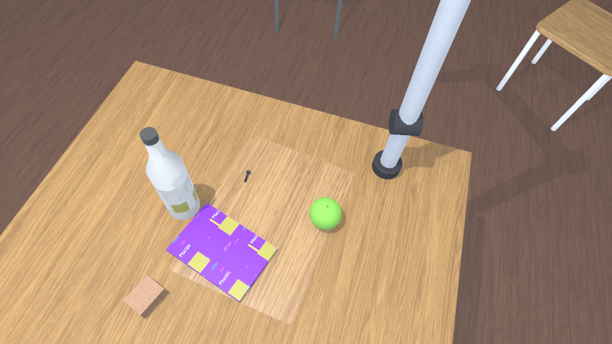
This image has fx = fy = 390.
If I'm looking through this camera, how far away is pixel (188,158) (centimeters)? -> 102.7 cm
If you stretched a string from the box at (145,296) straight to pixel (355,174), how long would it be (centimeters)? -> 57.7 cm
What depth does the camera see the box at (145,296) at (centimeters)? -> 80.9 cm
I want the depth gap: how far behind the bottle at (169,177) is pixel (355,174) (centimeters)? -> 25.4 cm
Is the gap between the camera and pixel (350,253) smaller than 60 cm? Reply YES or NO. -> NO
